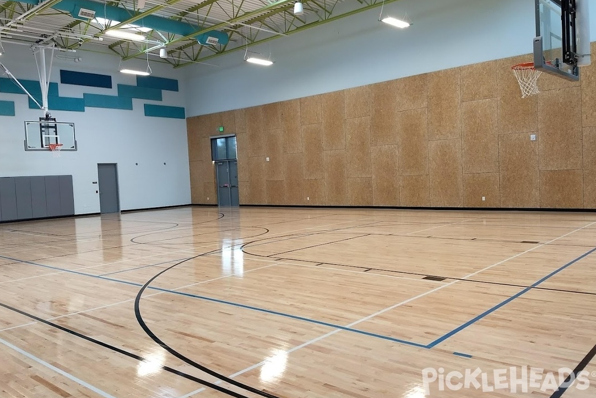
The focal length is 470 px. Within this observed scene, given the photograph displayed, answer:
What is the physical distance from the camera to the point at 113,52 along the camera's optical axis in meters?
22.9

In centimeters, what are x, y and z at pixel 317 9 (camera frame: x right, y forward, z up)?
(77, 1907, 771)

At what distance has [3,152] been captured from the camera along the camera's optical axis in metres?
19.7

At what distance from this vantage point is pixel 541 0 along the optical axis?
885cm

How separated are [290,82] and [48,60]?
10.9 m

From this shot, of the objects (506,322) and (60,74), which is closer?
(506,322)

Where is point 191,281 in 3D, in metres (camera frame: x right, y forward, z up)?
(-1.55, 6.87, -1.21)

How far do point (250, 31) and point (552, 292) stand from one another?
60.6 ft

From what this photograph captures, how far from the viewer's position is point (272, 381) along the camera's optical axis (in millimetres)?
3398

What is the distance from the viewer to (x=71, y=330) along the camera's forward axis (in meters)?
4.83

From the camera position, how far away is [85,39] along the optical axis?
18958 millimetres

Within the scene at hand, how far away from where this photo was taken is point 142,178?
24673 millimetres

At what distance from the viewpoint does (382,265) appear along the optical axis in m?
7.35

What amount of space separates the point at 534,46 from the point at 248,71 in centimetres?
1608

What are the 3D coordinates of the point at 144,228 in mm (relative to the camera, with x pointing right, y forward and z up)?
(-5027, 15251, -962)

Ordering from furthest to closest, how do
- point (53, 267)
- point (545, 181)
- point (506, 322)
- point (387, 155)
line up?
point (387, 155)
point (545, 181)
point (53, 267)
point (506, 322)

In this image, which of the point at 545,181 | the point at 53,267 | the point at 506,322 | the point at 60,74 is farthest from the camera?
the point at 60,74

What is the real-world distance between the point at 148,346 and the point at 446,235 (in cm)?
773

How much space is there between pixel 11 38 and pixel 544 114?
21050mm

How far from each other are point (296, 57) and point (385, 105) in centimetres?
524

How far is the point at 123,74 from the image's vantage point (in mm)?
23490

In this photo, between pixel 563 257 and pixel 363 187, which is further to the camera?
pixel 363 187
